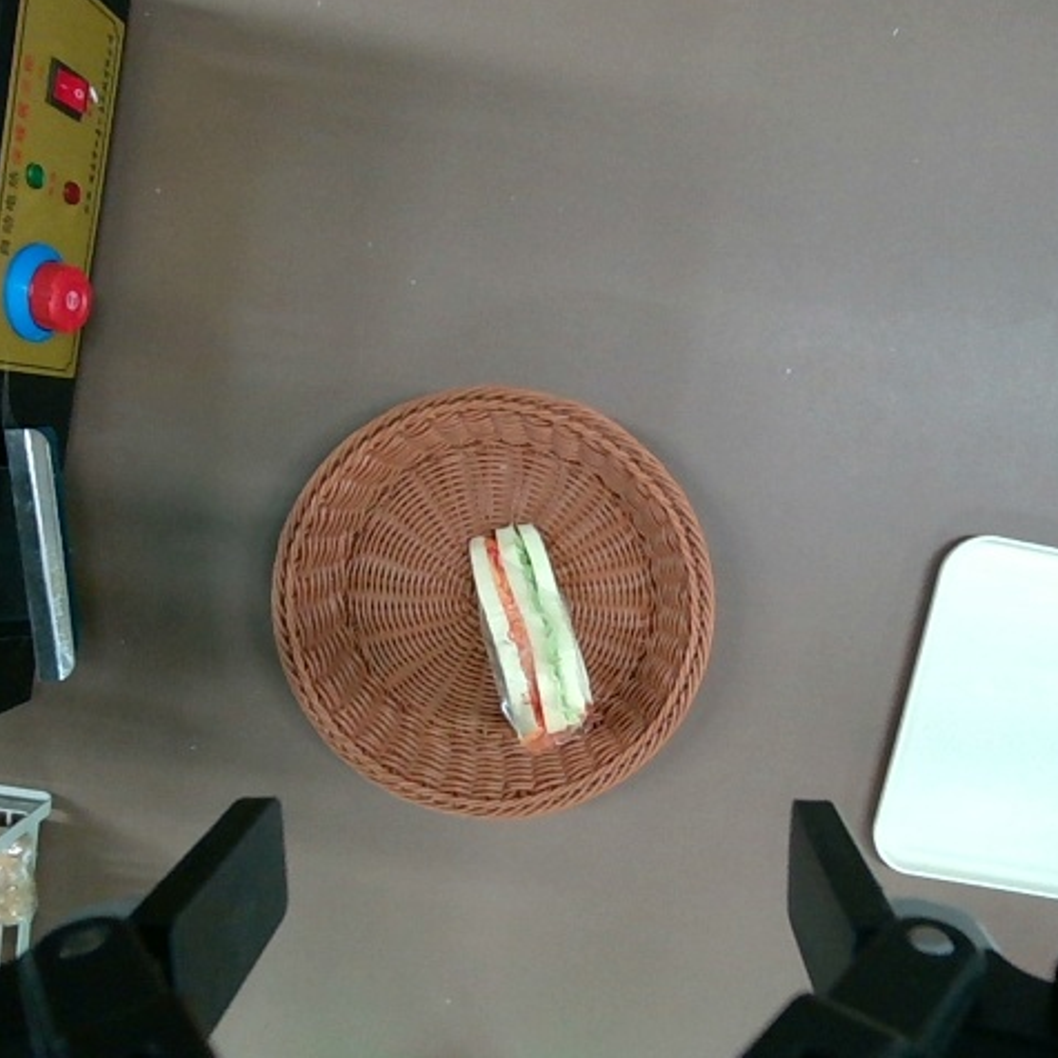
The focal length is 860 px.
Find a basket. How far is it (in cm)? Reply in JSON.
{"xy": [370, 594], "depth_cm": 61.0}
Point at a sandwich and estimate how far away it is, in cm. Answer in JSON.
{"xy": [530, 636], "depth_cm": 53.5}
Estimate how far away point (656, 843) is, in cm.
65.3
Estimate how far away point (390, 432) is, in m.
0.554
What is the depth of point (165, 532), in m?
0.609
